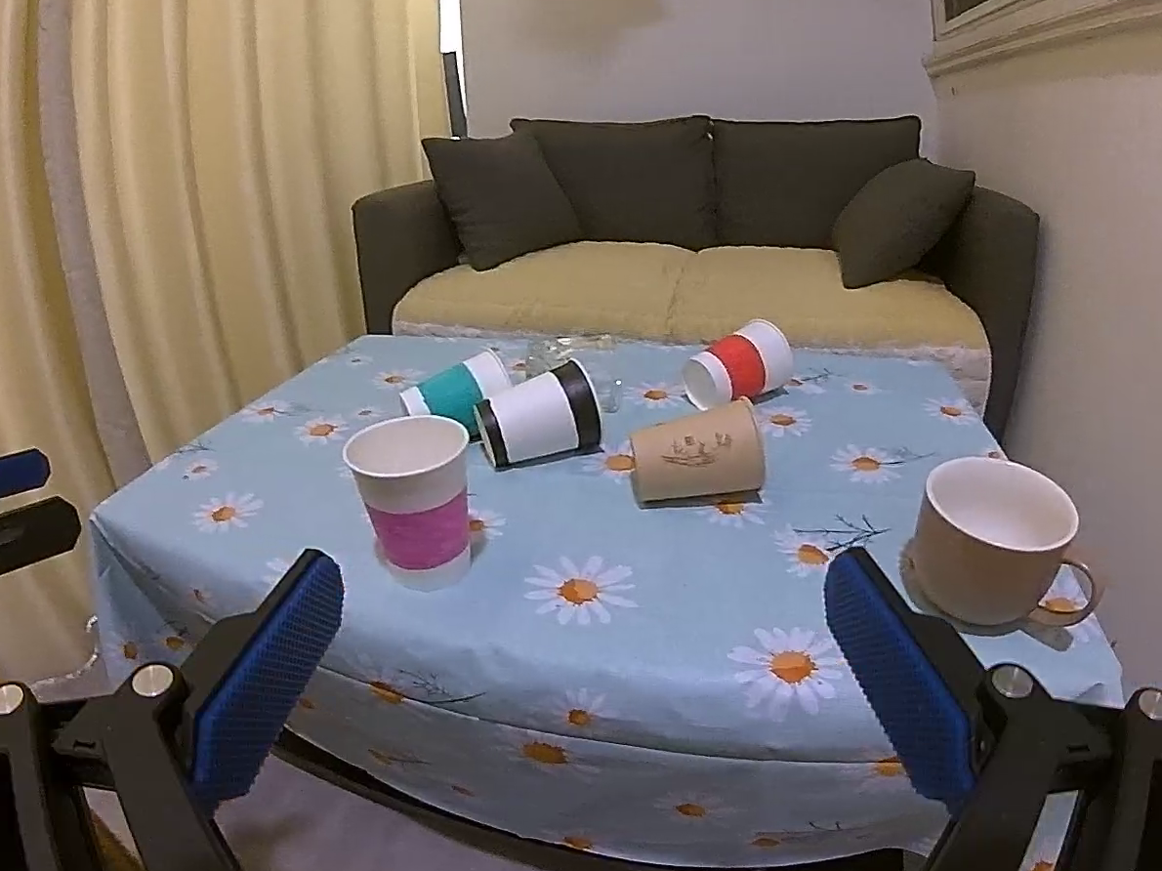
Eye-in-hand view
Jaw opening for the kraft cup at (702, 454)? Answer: 0.056 metres
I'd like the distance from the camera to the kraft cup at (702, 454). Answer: 0.397 metres
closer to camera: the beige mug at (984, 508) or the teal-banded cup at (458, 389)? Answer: the beige mug
